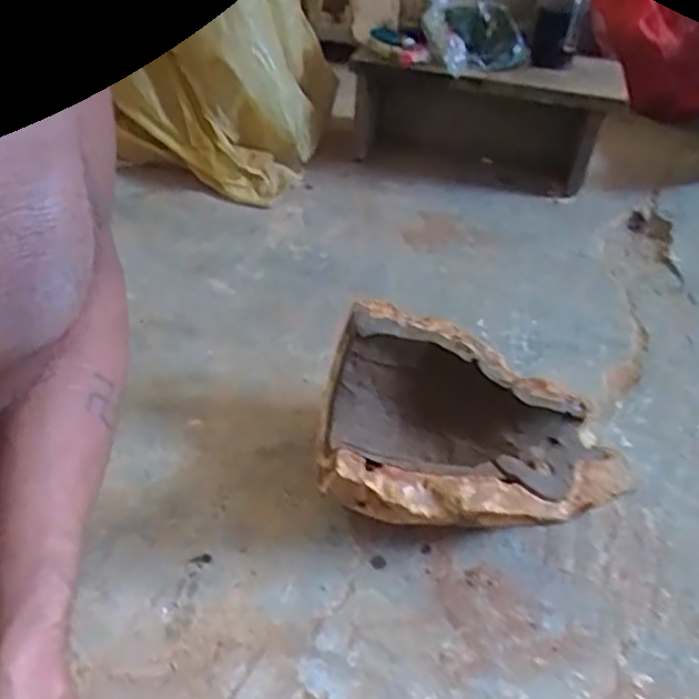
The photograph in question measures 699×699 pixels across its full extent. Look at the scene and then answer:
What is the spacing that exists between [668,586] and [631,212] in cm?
65.2

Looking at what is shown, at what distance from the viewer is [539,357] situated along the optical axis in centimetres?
70.2

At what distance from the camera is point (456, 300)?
797mm

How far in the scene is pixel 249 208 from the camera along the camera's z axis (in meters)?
0.925

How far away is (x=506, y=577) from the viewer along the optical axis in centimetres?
49.6

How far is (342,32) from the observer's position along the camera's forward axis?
134.1 cm

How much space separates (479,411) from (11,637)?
1.268 ft

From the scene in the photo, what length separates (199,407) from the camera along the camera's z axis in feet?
2.049

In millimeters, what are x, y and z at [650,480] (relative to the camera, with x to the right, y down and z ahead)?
(258, 113, 575)

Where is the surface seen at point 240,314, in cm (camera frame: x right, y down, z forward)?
(-12.1, -3.9, 74.3)

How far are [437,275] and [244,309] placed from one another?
0.248m

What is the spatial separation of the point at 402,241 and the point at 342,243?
7.9 centimetres

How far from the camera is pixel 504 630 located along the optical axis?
0.466 meters

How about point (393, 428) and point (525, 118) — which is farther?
point (525, 118)

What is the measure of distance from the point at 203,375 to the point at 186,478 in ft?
0.462

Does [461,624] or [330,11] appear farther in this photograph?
[330,11]

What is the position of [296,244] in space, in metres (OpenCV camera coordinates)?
(-0.066, -0.131, 0.839)

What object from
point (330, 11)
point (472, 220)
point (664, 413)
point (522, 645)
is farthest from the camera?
point (330, 11)

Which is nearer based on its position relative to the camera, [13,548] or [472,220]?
[13,548]

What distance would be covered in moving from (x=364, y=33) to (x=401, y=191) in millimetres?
562

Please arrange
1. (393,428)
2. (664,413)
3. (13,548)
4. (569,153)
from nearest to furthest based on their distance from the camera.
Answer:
(13,548) → (393,428) → (664,413) → (569,153)

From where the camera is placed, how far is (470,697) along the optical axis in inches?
16.87

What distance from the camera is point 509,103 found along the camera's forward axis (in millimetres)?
953
